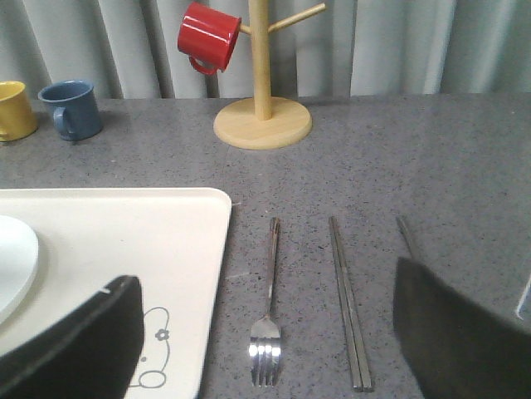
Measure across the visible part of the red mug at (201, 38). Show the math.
Actual size ~ 7.0 cm
Opposite edges: (179, 30), (232, 49)
Apparent size = sqrt((232 - 179)**2 + (49 - 30)**2) = 56 px
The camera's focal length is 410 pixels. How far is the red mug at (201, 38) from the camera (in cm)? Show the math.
Depth = focal length * actual size / apparent size = 410 * 7.0 / 56 = 51.2 cm
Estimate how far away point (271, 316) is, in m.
0.35
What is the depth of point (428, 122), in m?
0.60
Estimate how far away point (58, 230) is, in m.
0.45
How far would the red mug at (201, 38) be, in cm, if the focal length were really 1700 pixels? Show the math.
Depth = focal length * actual size / apparent size = 1700 * 7.0 / 56 = 212.5 cm
